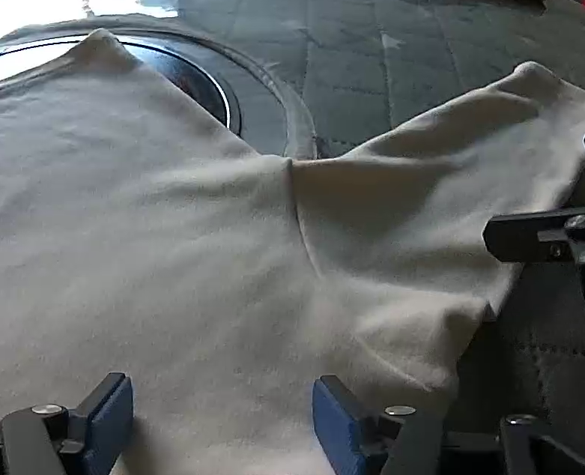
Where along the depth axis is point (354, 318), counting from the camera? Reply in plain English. Approximately 18.8 cm.
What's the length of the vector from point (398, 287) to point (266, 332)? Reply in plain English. Estimated: 5.5 cm.
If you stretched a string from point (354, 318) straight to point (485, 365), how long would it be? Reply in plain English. 5.4 cm
